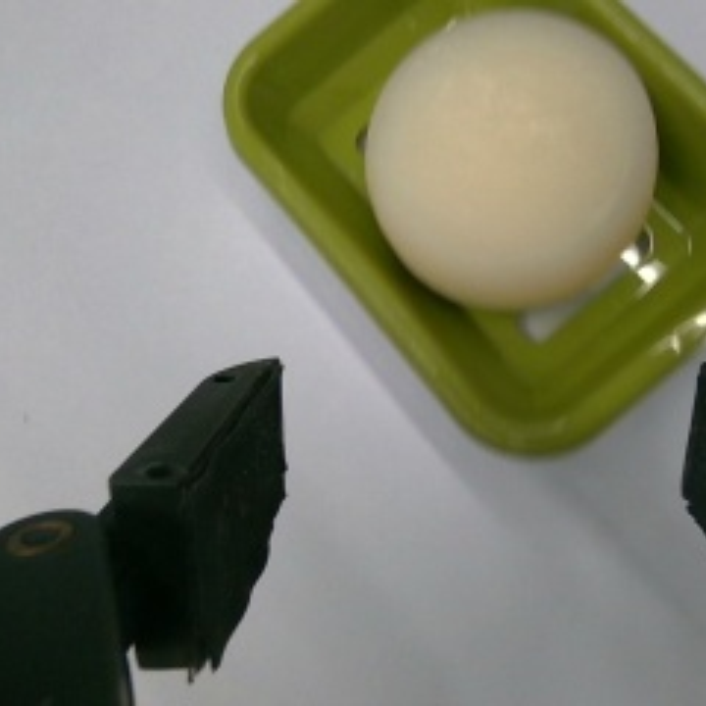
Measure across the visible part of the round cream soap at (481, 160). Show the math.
Physical span ≈ 6.3 cm
Edges: (363, 160), (657, 160)
Span in the image = 657 − 363 = 294 px
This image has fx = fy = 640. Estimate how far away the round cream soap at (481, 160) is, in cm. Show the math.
Distance = focal length × physical span ÷ span in the image = 640 × 6.3 ÷ 294 = 13.7 cm
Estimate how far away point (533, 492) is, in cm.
16.8
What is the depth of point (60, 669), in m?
0.047
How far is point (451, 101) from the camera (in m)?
0.136
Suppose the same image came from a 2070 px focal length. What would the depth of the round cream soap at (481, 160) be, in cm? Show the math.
Distance = focal length × physical span ÷ span in the image = 2070 × 6.3 ÷ 294 = 44.4 cm
